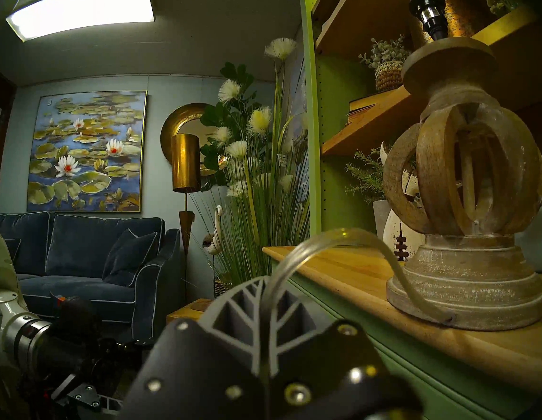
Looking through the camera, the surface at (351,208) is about 30in away.
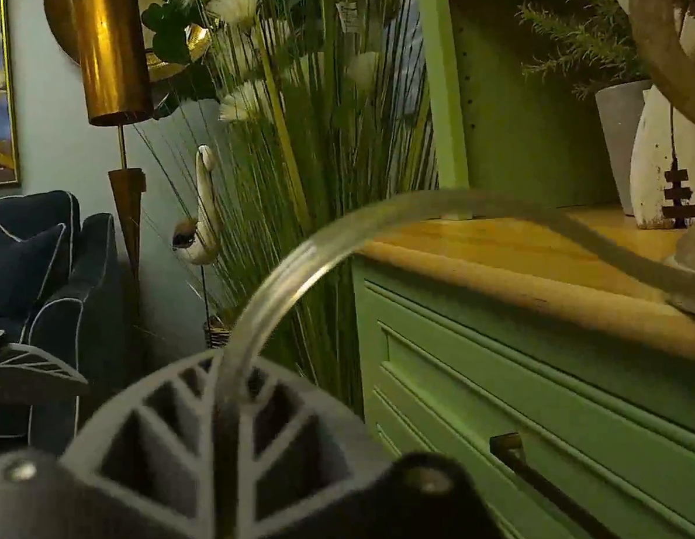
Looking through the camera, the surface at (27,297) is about 57in away.
